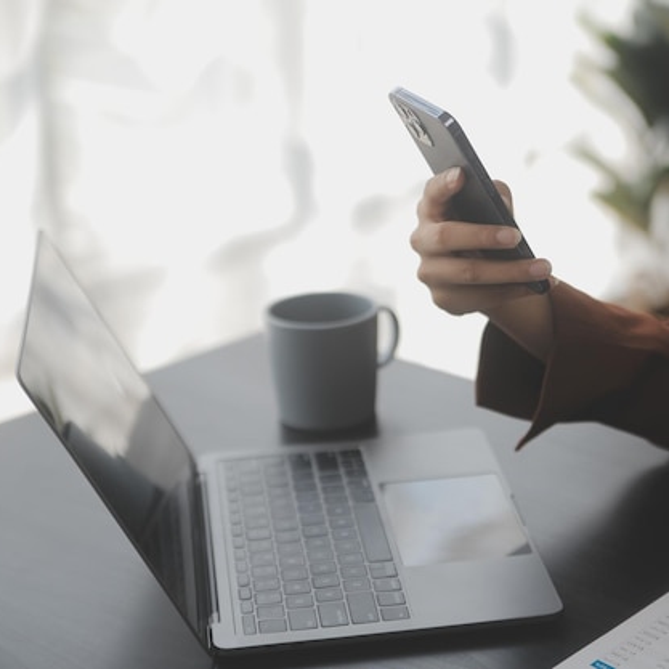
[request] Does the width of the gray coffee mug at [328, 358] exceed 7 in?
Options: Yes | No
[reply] No
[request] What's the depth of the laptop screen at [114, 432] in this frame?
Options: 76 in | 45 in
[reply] 45 in
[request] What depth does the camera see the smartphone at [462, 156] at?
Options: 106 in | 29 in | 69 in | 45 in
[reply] 45 in
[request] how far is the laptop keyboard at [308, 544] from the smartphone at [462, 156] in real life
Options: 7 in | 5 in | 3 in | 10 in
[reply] 10 in
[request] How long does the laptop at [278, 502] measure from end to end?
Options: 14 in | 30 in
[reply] 14 in
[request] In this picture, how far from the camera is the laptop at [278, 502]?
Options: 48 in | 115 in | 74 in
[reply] 48 in
